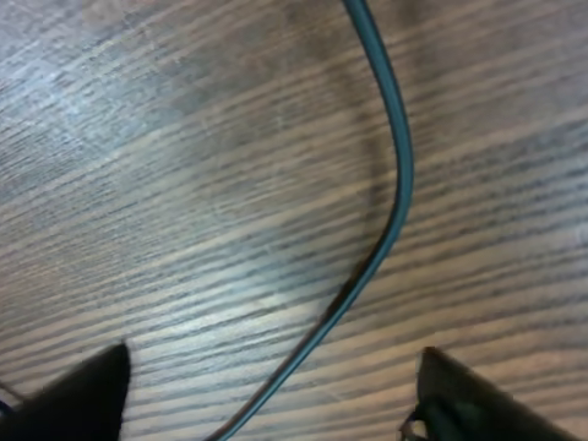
1. From where this photo was taken, how far away is the surface at (300, 61)?
Looks like 94 millimeters.
2. From where this photo was taken, how far away is the surface at (226, 390)?
Looks like 148 millimeters.
3. From where this photo was taken, how far away is the surface at (159, 66)?
Looks like 98 millimeters.
4. From where this photo was taken, how far away is the surface at (382, 99)?
Looks like 96 millimeters.
5. From where this photo was taken, how far away is the surface at (61, 93)?
Looks like 104 millimeters.
6. From where this photo was taken, how far away is the surface at (505, 114)?
Looks like 94 millimeters.
